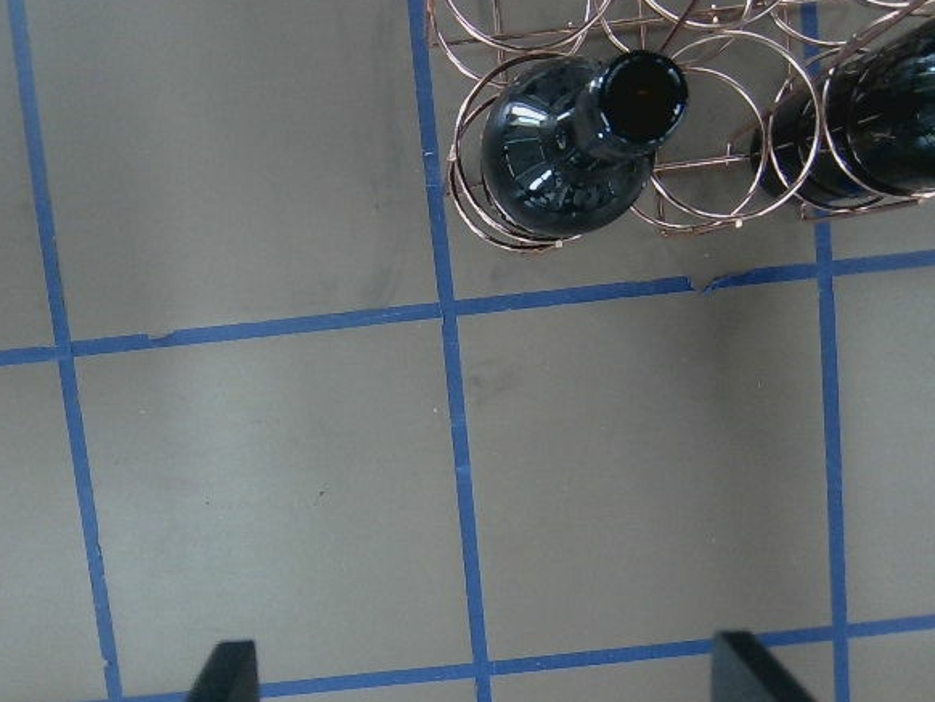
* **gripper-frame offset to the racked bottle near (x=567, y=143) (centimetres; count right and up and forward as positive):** [4, 13, 13]
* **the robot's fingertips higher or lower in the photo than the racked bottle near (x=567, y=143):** lower
